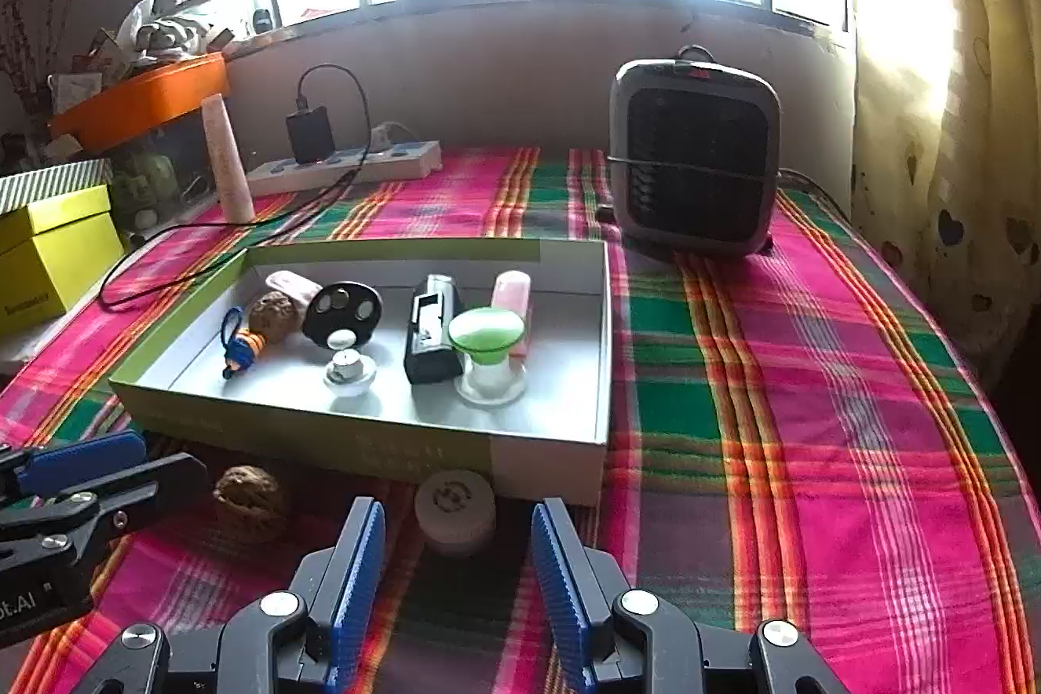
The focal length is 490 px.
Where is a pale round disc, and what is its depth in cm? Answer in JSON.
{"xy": [457, 509], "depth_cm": 15.7}
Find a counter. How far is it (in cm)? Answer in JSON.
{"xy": [812, 372], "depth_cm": 20.3}
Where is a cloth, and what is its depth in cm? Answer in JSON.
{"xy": [812, 414], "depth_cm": 18.4}
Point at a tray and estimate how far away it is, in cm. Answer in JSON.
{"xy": [340, 441], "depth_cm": 17.9}
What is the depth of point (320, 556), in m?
0.095
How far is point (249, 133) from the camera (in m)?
0.636
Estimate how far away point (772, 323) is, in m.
0.238
